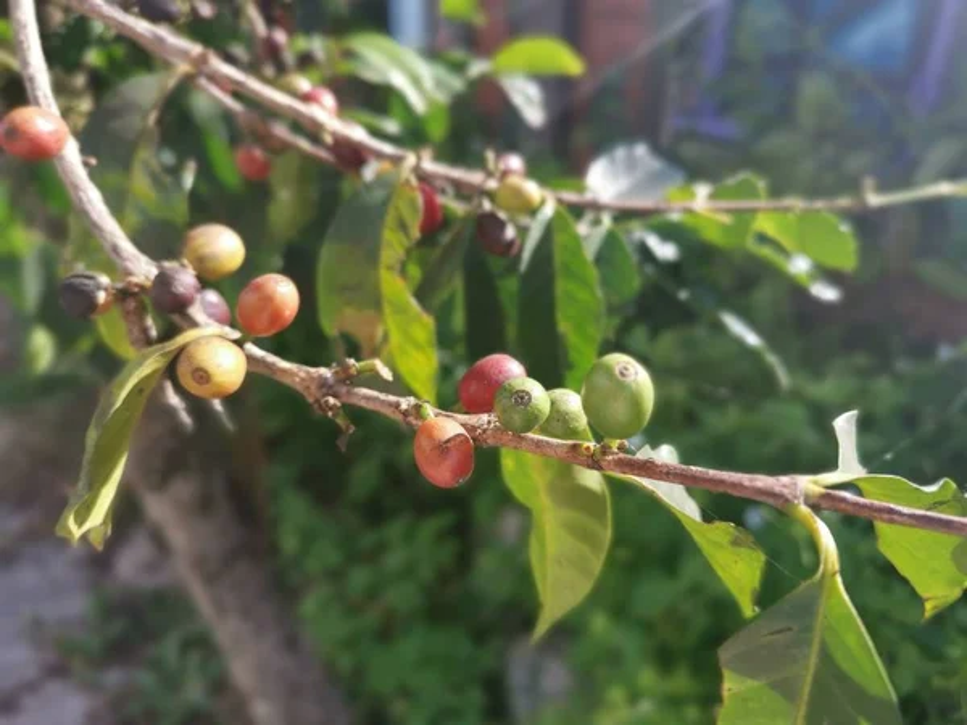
<question>How wide is the drooping leaf at (377, 279) from the gripper's point of view? In centimetres, please. No need to be exact. Leave out the unit.</question>
<answer>2</answer>
<question>How wide is the red coffee cherry at (444, 451) from the gripper's point of view? In centimetres, please. No need to be exact. Leave out the unit.</question>
<answer>1</answer>
<question>How long do you think the cluster of coffee berries at (535, 411) is? In centimetres, please. No need to be exact. Leave out the unit.</question>
<answer>4</answer>
<question>how far away is the drooping leaf at (377, 279) from the coffee cherry at (618, 395)
In centimetres, please. No need to be exact. Leave out the unit.</question>
<answer>10</answer>
<question>For the drooping leaf at (377, 279) and the yellow coffee cherry at (211, 368), whose distance to the camera is larger?</question>
<answer>drooping leaf</answer>
